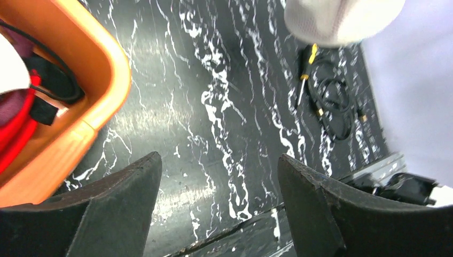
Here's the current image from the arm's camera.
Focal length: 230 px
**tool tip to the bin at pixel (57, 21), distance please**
7.5 inches

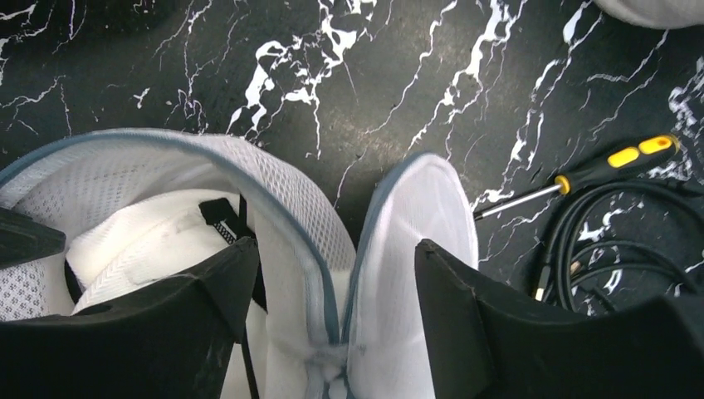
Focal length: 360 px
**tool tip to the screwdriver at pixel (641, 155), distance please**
9.5 inches

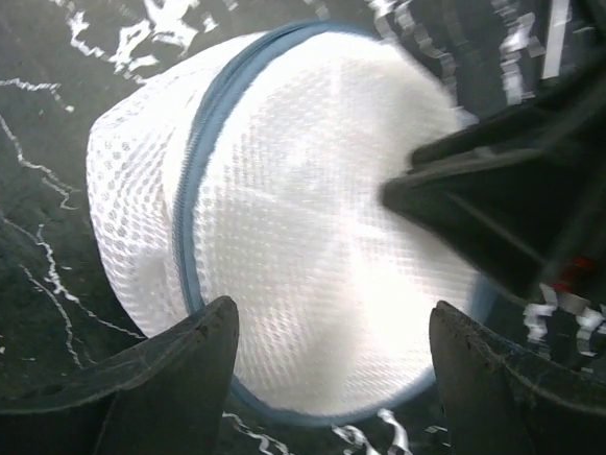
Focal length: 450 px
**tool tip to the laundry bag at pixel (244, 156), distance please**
2.4 inches

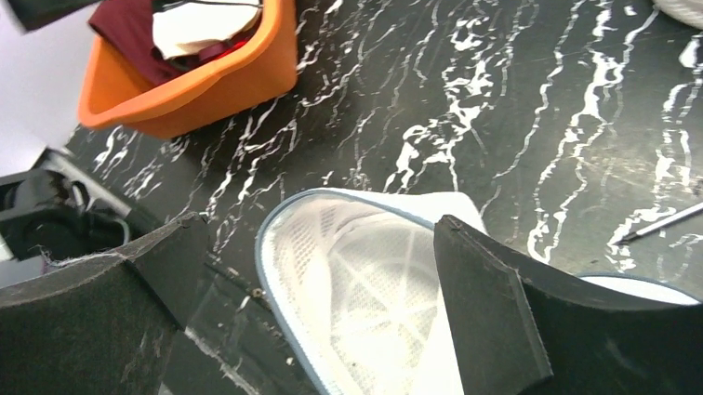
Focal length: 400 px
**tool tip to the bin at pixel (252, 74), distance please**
12.4 inches

